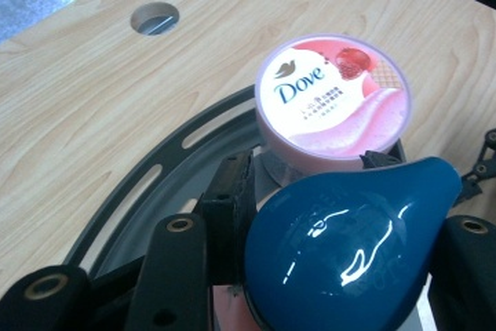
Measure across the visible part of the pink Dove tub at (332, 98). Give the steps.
Real size ≈ 9.5 cm
Edge pixels: (257, 117), (407, 87)
Size in the image = √((407 - 257)² + (117 - 87)²) = 153 px
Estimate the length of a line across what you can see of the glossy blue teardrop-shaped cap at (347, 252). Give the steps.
Real size ≈ 4.8 cm
Edge pixels: (245, 268), (434, 239)
Size in the image = √((434 - 245)² + (268 - 239)²) = 191 px
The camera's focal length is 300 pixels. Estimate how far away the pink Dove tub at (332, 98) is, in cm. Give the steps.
Distance from the camera = focal length × real size / size in the image = 300 × 9.5 / 153 = 18.6 cm
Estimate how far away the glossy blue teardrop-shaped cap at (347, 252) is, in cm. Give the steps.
Distance from the camera = focal length × real size / size in the image = 300 × 4.8 / 191 = 7.5 cm
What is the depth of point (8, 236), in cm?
20.9
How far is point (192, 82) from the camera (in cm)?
27.2
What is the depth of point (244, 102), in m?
0.248
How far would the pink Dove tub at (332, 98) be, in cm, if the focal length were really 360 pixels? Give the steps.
Distance from the camera = focal length × real size / size in the image = 360 × 9.5 / 153 = 22.4 cm
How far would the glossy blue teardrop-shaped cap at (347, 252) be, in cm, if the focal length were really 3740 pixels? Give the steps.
Distance from the camera = focal length × real size / size in the image = 3740 × 4.8 / 191 = 94.0 cm
